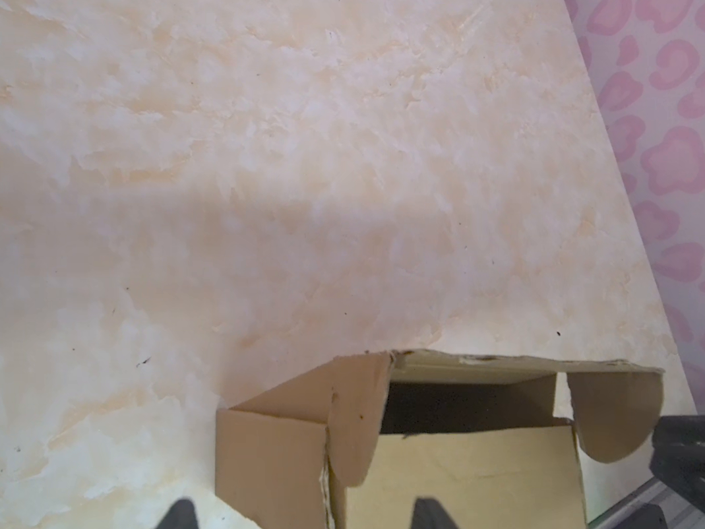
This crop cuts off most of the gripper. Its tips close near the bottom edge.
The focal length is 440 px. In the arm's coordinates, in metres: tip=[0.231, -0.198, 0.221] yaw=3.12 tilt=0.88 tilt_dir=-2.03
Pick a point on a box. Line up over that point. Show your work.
Box: pixel (313, 465)
Spot straight below the gripper: (139, 459)
Error right in the picture: about 0.044 m
Error up in the picture: about 0.005 m
Picture right, in the arm's axes = (cos(yaw), sin(yaw)) = (cos(3.12), sin(3.12)) = (-1.000, 0.022)
Picture up, in the arm's axes = (-sin(yaw), cos(yaw)) = (-0.022, -1.000)
Move = error right * picture right + error up * picture up = 0.044 * (-1.000, 0.022) + 0.005 * (-0.022, -1.000) = (-0.044, -0.004) m
New position = tip + move = (0.231, -0.198) + (-0.044, -0.004) = (0.187, -0.202) m
Length of the move = sqrt((-0.044)^2 + (-0.004)^2) = 0.044 m
Lined up before moving (within 0.02 m)? 0.044 >= 0.02, so no
